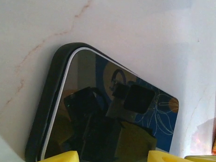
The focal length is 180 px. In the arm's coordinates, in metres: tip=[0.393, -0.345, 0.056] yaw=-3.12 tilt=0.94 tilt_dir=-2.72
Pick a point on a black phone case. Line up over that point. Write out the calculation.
Black phone case: at (44, 115)
Spot straight below the gripper: (84, 148)
Gap right in the picture ≈ -0.022 m
Gap up in the picture ≈ 0.024 m
Picture right, in the arm's axes = (cos(yaw), sin(yaw)) = (cos(-3.12), sin(-3.12)) = (-1.000, -0.022)
Picture up, in the arm's axes = (-sin(yaw), cos(yaw)) = (0.022, -1.000)
Move = gap right × picture right + gap up × picture up = -0.022 × (-1.000, -0.022) + 0.024 × (0.022, -1.000) = (0.023, -0.024) m
Target = tip + move = (0.393, -0.345) + (0.023, -0.024) = (0.416, -0.369) m
Distance to move = √(0.023² + (-0.024)²) = 0.033 m
Lined up before the move (within 0.02 m)? 0.033 ≥ 0.02, so no
